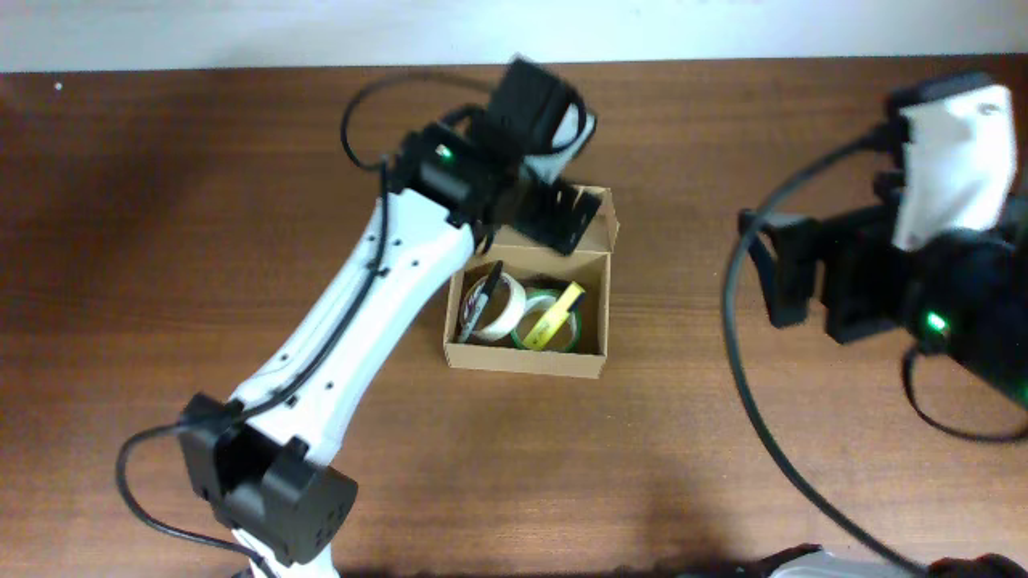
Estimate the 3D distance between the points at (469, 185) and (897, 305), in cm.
26.1
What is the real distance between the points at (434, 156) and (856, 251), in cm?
26.6
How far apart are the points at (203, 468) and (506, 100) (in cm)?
32.3
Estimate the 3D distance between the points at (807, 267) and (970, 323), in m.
0.080
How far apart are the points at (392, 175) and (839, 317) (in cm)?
28.6
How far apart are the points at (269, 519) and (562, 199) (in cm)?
36.0
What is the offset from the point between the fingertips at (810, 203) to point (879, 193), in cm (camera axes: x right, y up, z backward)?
4.8, 0.7, -0.6
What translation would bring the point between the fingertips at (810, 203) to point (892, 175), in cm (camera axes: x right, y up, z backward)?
4.8, 1.6, 1.0
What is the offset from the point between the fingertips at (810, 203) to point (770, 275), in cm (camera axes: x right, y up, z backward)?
-3.9, -4.7, 3.8
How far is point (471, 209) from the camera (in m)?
0.477
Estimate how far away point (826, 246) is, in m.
0.384
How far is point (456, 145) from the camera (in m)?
0.495
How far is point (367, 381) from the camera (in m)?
0.477
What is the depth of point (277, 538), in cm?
47.1
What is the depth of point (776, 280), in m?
0.399
